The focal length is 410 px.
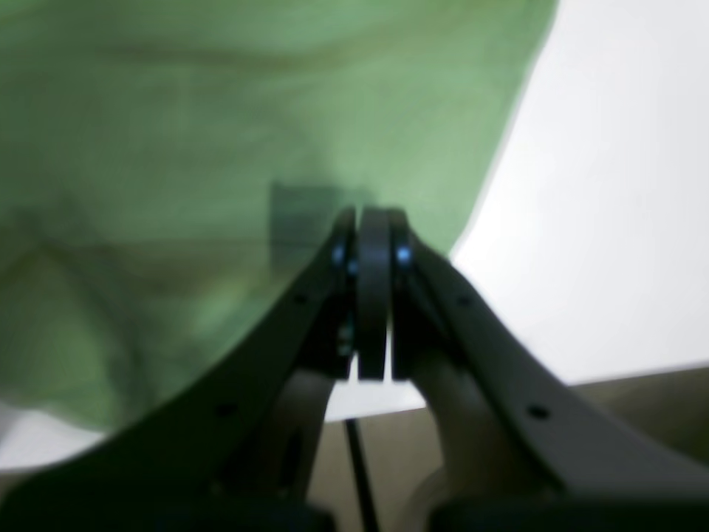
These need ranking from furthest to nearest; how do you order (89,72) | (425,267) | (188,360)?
(188,360)
(89,72)
(425,267)

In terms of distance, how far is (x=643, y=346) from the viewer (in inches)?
8.13

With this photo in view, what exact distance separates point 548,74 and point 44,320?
0.213m

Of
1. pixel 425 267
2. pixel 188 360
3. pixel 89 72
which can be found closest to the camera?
pixel 425 267

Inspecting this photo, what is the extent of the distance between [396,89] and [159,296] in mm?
120

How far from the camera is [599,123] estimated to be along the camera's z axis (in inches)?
6.05

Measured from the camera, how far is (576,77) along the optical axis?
0.478ft

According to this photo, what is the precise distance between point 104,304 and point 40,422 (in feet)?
0.229

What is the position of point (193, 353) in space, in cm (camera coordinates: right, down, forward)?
(-6.8, 3.7, 17.8)

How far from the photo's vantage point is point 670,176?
0.547 ft

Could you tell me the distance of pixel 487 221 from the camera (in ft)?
0.545

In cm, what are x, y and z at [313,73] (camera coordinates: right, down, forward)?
(-1.3, -6.4, 13.6)

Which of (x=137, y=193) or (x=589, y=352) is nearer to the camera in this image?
(x=137, y=193)

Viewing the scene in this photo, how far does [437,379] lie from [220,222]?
0.107 m

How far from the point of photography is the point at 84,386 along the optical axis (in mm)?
179

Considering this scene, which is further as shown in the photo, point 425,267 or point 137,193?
point 137,193

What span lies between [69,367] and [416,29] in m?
0.188

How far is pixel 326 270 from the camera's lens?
91 millimetres

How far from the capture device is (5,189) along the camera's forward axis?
141 mm

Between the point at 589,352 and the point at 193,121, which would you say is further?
the point at 589,352

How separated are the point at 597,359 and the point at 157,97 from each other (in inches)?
9.09

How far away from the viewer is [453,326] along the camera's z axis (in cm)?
7.3

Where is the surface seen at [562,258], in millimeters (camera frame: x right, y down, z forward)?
(95, -4, 178)
